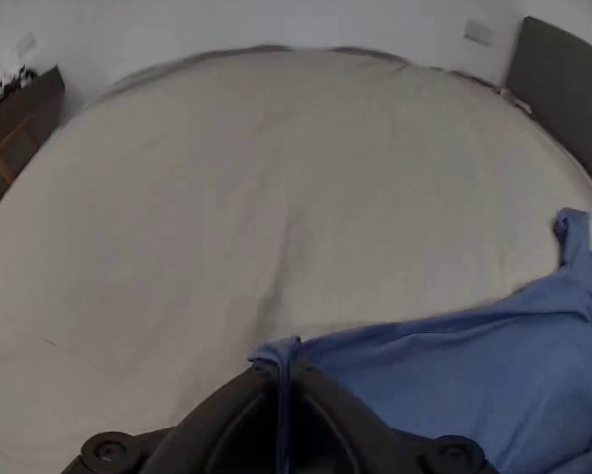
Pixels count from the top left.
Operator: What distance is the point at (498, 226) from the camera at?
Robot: The camera is 257 mm from the point at (498, 226).
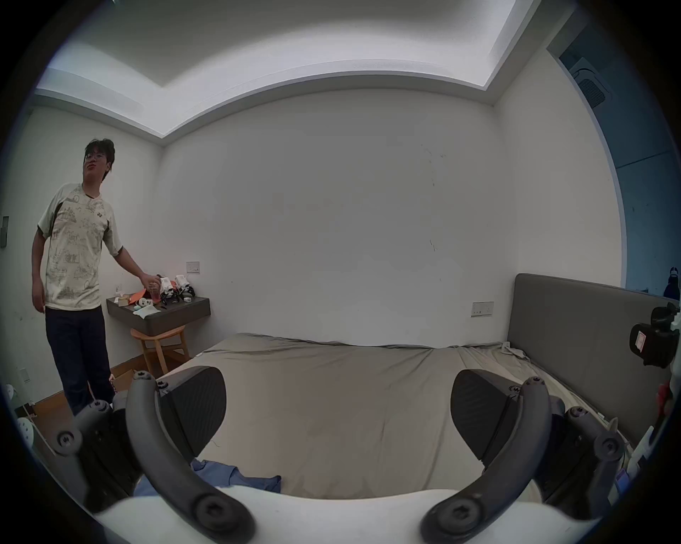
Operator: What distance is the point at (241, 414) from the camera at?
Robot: The camera is 563 mm from the point at (241, 414).
